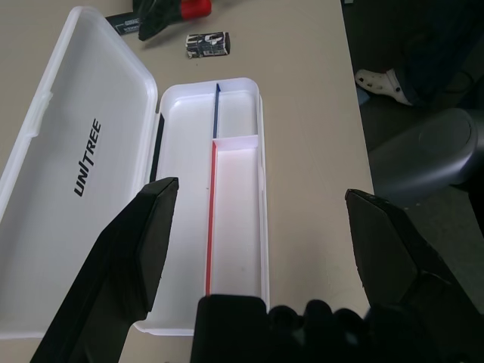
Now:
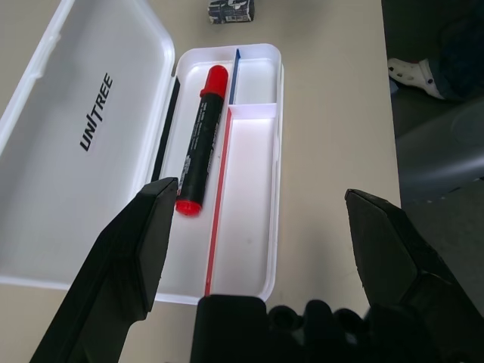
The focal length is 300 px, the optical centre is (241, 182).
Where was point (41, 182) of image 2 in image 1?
[40, 234]
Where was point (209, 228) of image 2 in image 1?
[203, 259]
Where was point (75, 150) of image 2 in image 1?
[70, 197]
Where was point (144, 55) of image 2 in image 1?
[129, 96]
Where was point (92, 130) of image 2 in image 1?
[85, 175]
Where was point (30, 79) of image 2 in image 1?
[26, 139]
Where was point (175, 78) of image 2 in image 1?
[160, 114]
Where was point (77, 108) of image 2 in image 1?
[69, 156]
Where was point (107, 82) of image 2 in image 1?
[96, 126]
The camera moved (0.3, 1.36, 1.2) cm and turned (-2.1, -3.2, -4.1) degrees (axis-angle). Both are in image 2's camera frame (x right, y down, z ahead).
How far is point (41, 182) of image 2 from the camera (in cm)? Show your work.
In image 1: (40, 234)
Lens distortion: small
Without the rotation = (40, 234) rotated by (2.1, 3.2, 4.1) degrees = (62, 208)
Shift in y = 208 − 182 = 26 px
Pixels from centre = 208 − 182 = 26 px
Depth = (focal length × move down − pixels from centre × move ahead) / shift = (300 × 1.36 − 26 × 1.2) / 26 = (408 − 31.2) / 26 = 376.8 / 26 = 14.5 cm
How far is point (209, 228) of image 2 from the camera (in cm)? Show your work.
In image 1: (203, 259)
Lens distortion: small
Without the rotation = (203, 259) rotated by (2.1, 3.2, 4.1) degrees = (215, 245)
Shift in y = 245 − 228 = 17 px
Pixels from centre = 245 − 182 = 63 px
Depth = (focal length × move down − pixels from centre × move ahead) / shift = (300 × 1.36 − 63 × 1.2) / 17 = (408 − 75.6) / 17 = 332.4 / 17 = 19.6 cm
